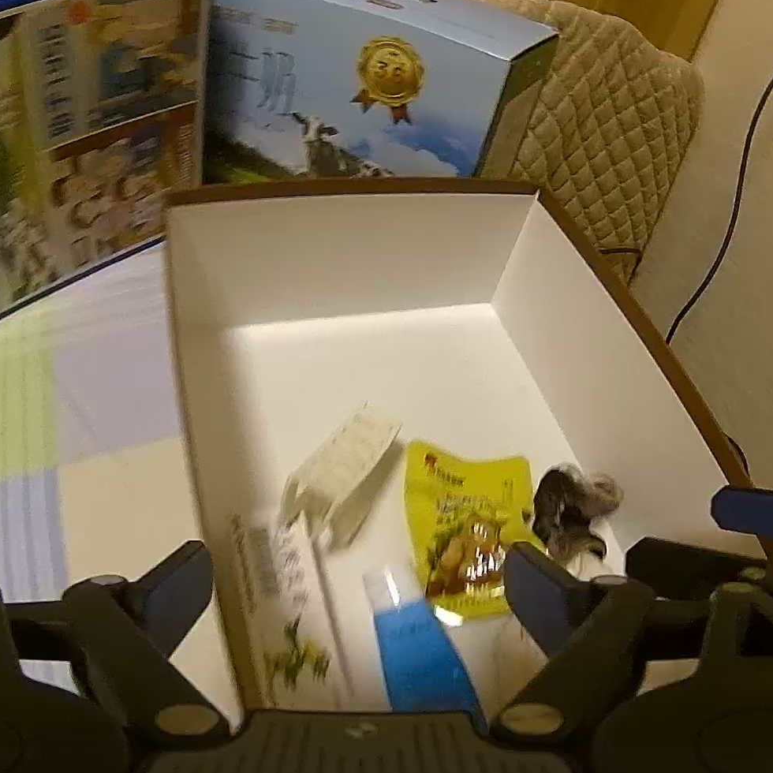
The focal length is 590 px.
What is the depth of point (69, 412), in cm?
33.6
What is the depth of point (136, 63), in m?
0.304
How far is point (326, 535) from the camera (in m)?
0.321
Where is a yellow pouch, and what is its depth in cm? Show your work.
Pixel: (468, 511)
Edge pixels: (410, 534), (531, 517)
Span in pixels = √((531 − 410)² + (534 − 517)²) = 122 px
Actual span ≈ 6.9 cm
Depth = focal length × actual span / span in pixels = 590 × 6.9 / 122 = 33.4 cm
